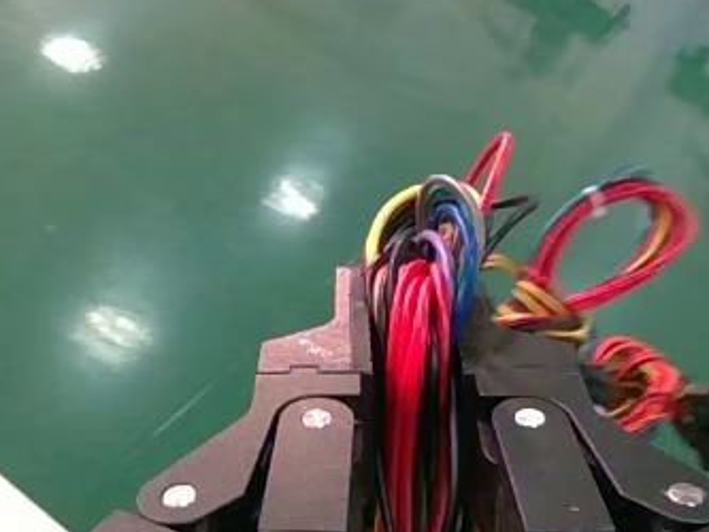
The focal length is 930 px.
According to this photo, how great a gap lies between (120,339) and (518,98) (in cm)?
178.2

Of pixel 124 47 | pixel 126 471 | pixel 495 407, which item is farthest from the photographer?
pixel 124 47

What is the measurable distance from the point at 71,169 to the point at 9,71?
35.5cm

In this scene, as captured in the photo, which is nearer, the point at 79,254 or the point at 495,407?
the point at 495,407

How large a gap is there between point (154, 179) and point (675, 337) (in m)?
1.51

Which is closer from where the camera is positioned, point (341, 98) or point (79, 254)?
point (79, 254)

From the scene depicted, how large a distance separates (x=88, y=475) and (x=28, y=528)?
33.38 inches

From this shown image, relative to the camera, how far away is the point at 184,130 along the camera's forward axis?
222.6 centimetres

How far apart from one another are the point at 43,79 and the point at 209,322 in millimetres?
788

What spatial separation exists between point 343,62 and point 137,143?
86.0 centimetres

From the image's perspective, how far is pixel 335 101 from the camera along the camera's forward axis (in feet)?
8.50

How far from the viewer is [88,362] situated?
1624 mm

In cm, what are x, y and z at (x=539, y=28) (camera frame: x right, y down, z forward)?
(69.4, -89.1, 351.4)

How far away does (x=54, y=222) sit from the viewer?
6.033 feet

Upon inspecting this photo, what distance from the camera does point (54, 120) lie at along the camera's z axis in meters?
2.06

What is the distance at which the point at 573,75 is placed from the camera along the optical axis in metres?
3.33

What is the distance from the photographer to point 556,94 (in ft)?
10.38

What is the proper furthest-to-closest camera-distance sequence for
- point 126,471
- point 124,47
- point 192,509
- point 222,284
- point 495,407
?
point 124,47, point 222,284, point 126,471, point 495,407, point 192,509

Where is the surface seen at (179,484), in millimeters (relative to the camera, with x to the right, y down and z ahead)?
(-19, 24, 101)

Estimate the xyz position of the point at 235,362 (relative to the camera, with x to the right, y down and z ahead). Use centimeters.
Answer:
(-22.5, 18.3, 174.9)

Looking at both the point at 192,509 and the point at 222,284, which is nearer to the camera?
the point at 192,509

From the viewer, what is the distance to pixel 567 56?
3434mm

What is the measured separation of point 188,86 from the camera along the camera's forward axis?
7.787ft
